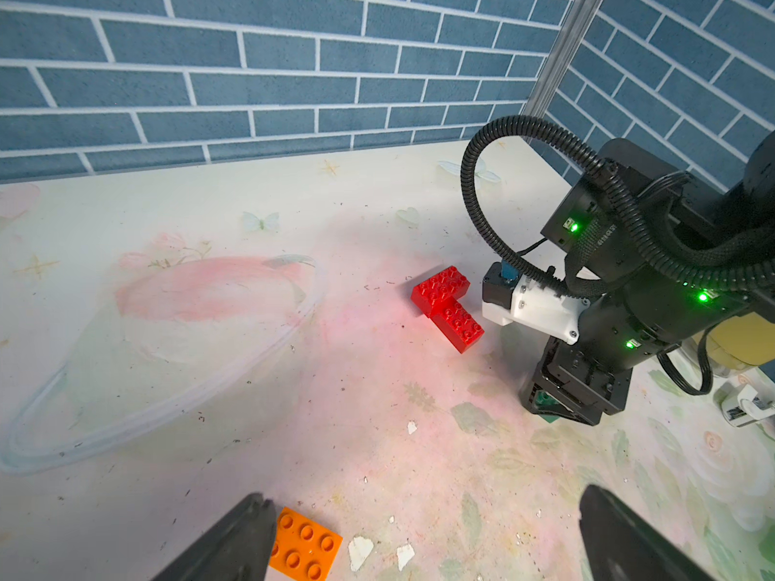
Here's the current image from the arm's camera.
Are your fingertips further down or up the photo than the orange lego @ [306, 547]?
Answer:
The fingertips are further up in the photo.
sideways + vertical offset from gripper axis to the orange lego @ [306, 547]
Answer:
It's 8.2 cm left and 14.8 cm down.
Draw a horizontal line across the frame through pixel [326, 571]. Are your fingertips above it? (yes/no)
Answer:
Yes.
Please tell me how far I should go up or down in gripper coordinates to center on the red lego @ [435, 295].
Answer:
The gripper should go 5.7 cm down.
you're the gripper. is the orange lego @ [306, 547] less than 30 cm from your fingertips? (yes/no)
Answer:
yes
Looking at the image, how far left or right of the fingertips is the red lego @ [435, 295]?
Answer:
Around 0.9 cm right.
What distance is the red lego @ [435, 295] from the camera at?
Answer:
About 35.0 cm.
